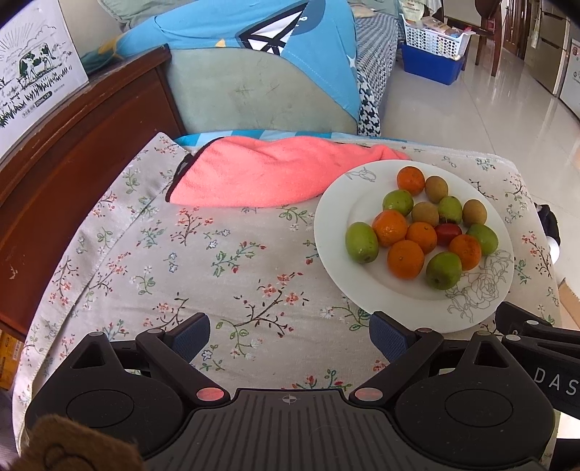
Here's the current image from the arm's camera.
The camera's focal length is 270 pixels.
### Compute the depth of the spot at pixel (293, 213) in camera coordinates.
Roughly 0.289 m from the viewpoint.

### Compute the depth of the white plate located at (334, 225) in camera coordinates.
Roughly 0.254 m from the viewpoint.

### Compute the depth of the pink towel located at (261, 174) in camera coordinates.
Roughly 0.296 m from the viewpoint.

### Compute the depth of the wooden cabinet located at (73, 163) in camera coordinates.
Roughly 0.257 m from the viewpoint.

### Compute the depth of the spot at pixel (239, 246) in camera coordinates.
Roughly 0.270 m from the viewpoint.

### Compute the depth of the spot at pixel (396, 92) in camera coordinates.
Roughly 1.161 m from the viewpoint.

